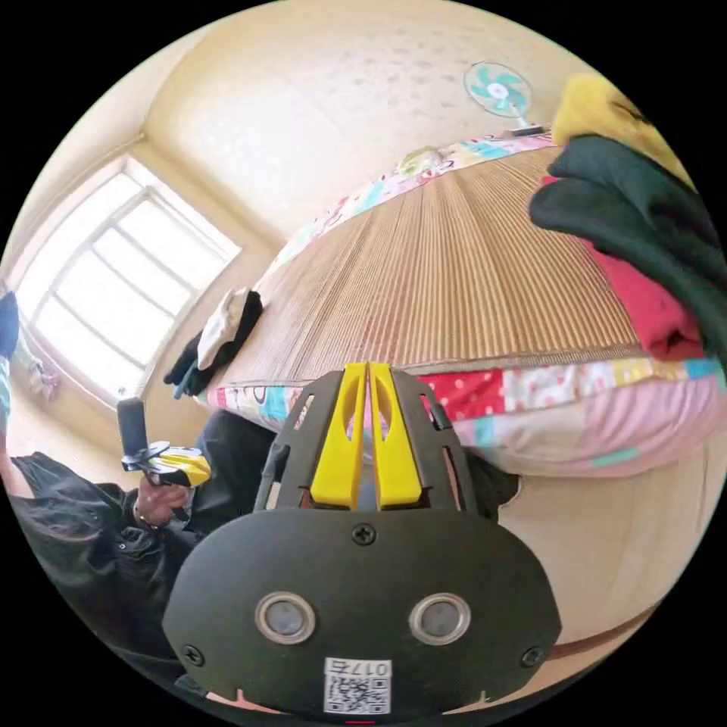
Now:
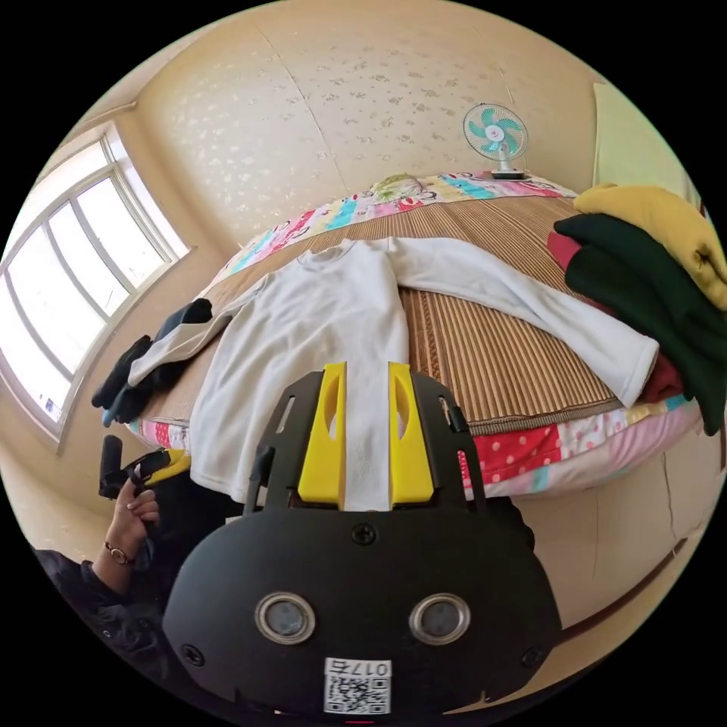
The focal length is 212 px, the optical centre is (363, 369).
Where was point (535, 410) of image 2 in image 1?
[476, 355]
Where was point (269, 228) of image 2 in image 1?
[310, 219]
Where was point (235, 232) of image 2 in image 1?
[280, 228]
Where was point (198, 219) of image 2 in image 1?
[244, 221]
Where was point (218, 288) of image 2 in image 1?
[268, 281]
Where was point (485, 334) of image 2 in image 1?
[449, 288]
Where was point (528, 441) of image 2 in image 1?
[466, 383]
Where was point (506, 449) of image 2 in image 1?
[442, 391]
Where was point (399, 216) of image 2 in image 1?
[415, 191]
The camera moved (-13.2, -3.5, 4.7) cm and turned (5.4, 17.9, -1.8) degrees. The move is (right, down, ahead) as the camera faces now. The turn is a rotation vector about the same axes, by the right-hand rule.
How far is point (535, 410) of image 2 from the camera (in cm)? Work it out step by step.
Same point in image 1: (476, 355)
Lens distortion: too large to triangulate
Depth by eye ~ 17.8 cm
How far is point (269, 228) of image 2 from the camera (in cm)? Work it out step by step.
Same point in image 1: (310, 219)
Lens distortion: too large to triangulate
Depth by eye ~ 152.9 cm
